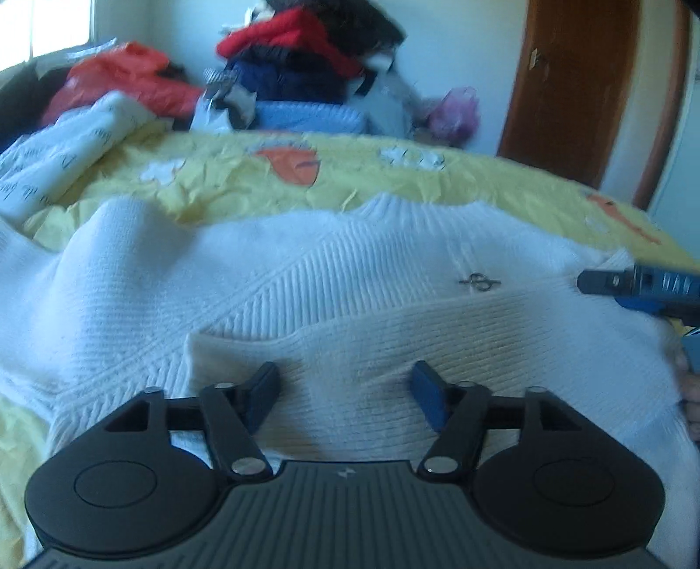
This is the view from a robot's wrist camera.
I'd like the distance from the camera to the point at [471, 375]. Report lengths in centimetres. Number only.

15.2

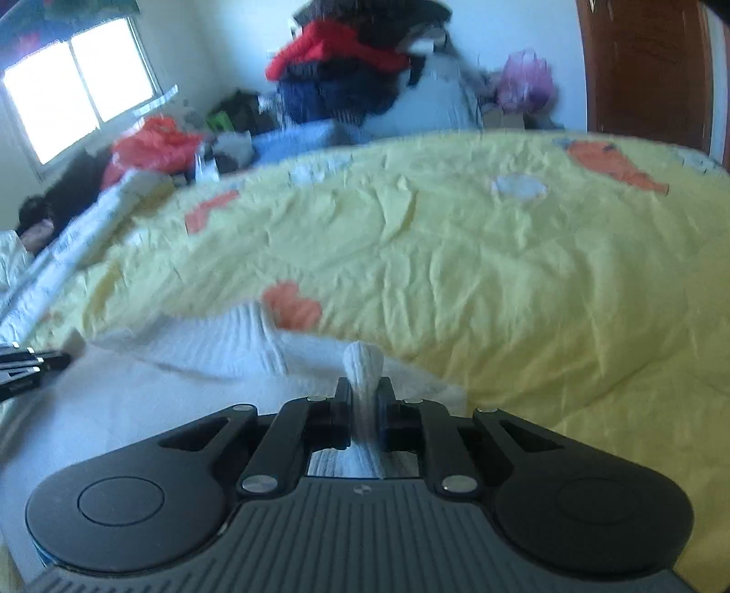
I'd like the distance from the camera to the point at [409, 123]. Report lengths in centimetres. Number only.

137.4

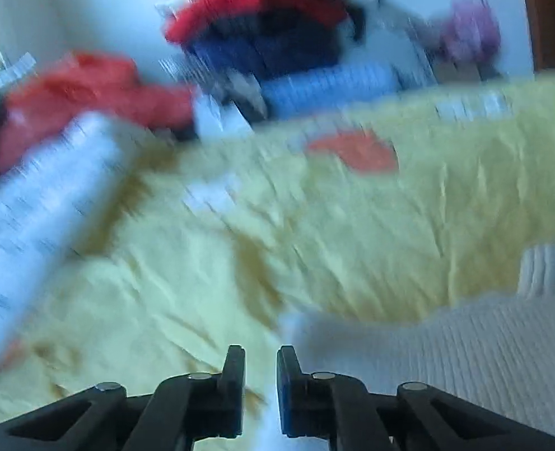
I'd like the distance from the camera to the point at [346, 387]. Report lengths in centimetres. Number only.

9.4

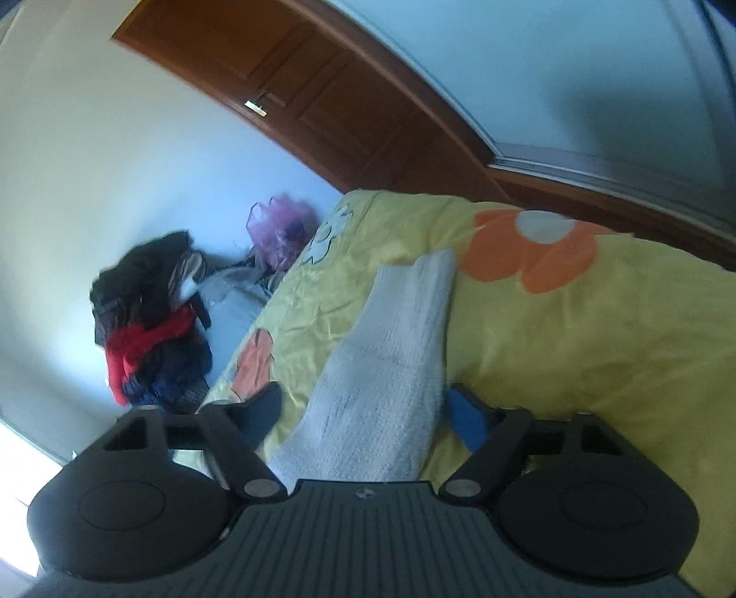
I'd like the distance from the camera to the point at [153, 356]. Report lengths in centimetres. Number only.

136.7

